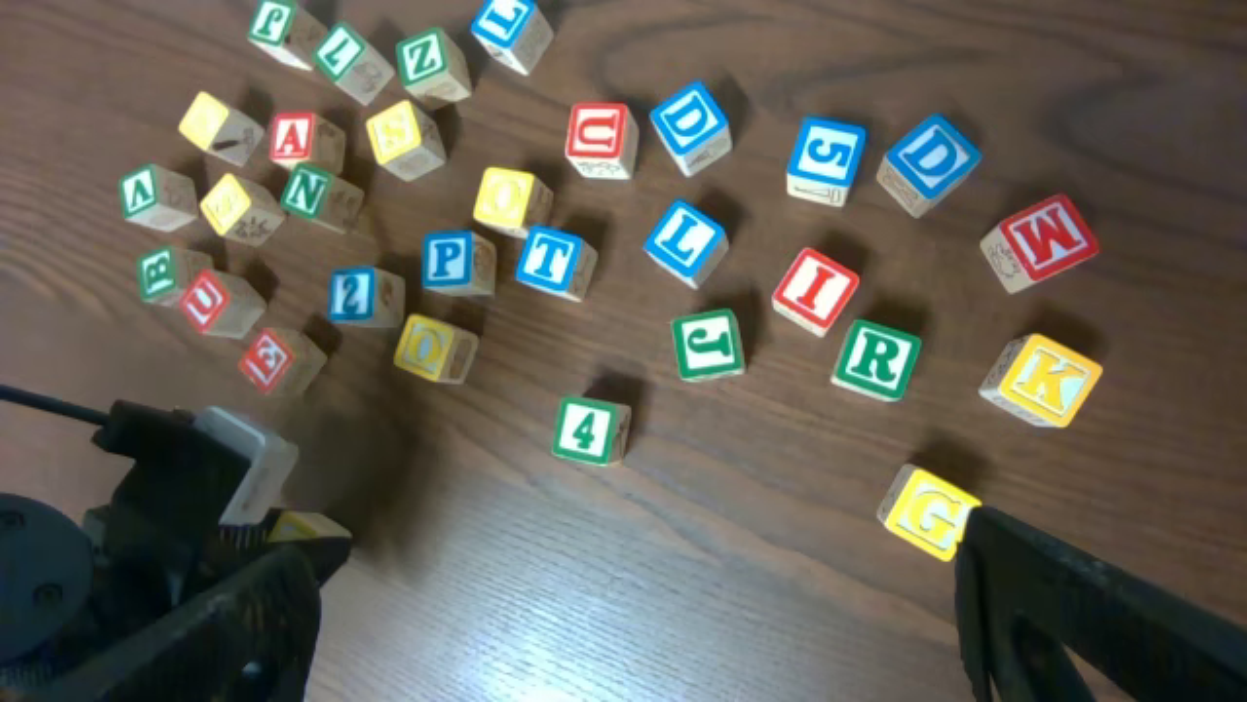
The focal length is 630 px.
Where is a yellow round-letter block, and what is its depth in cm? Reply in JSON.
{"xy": [509, 199], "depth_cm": 33.9}
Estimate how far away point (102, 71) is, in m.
0.472
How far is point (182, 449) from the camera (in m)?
0.270
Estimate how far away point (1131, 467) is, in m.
0.279
